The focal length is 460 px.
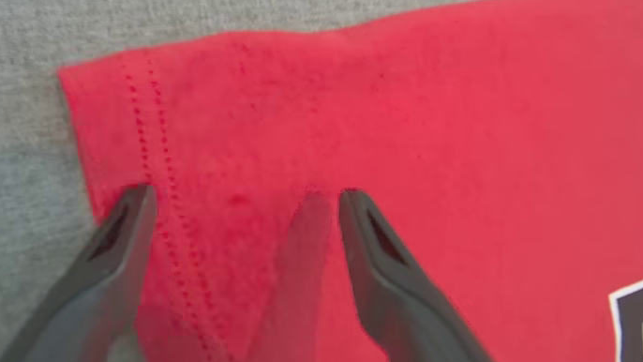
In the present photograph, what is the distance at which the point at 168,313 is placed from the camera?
9.4 cm

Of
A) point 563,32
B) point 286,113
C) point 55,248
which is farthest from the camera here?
point 563,32

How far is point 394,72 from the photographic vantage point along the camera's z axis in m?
0.124

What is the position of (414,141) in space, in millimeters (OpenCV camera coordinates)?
(24, -11, 129)

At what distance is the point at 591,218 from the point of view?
0.540ft

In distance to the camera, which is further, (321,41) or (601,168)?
(601,168)

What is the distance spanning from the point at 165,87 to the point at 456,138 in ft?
0.268

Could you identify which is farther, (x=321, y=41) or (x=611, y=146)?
(x=611, y=146)

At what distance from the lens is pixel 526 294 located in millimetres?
149

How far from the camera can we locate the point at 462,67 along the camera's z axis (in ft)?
0.449

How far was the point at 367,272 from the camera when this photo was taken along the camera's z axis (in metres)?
0.085

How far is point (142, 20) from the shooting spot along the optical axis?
9.2 centimetres

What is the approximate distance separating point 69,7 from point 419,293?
85 mm

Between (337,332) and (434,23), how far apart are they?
0.085 m

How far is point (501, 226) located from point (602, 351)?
6.0cm

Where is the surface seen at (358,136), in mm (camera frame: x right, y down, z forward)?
(9, -12, 119)

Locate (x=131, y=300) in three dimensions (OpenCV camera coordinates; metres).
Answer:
(-0.035, 0.022, 0.080)

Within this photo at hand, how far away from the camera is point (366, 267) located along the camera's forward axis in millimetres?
86

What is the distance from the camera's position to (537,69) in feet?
0.500

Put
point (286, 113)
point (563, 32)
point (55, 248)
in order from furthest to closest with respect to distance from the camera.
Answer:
point (563, 32) → point (286, 113) → point (55, 248)

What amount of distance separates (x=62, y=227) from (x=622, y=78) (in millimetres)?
182

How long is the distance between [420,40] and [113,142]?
0.275 feet

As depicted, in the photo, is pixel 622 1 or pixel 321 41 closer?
pixel 321 41
